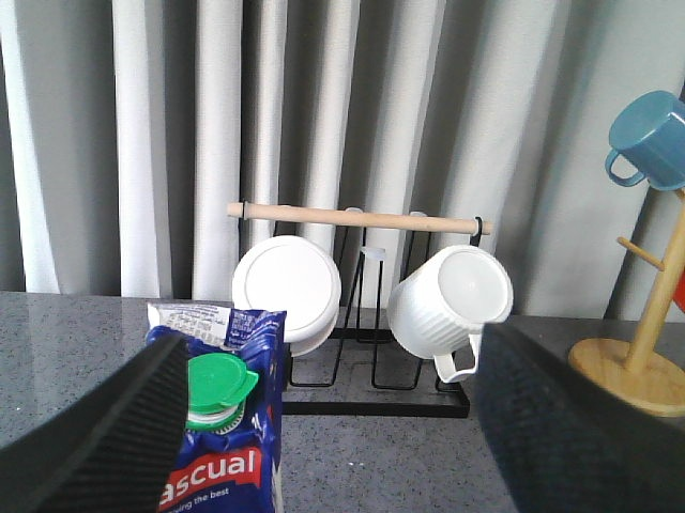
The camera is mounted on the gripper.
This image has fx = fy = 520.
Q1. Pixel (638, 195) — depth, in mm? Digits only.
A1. 651

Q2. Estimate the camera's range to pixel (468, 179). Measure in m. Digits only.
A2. 0.637

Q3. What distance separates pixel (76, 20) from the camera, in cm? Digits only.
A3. 53.4

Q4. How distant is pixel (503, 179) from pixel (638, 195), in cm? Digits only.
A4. 17.5

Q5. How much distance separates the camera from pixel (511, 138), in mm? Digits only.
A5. 606

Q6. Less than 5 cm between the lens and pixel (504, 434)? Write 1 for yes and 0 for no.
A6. 0

